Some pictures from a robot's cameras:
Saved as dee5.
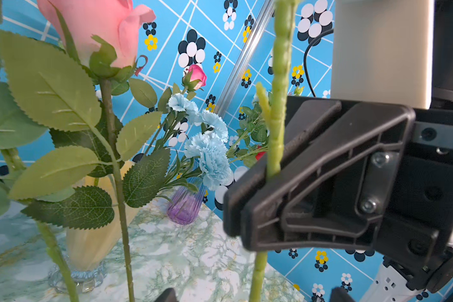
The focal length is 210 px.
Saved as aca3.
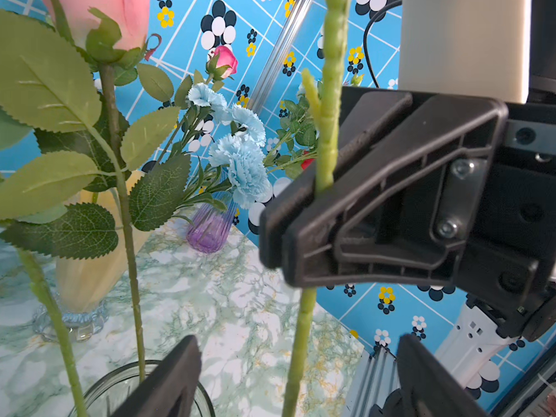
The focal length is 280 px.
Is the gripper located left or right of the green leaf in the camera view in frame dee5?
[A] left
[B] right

B

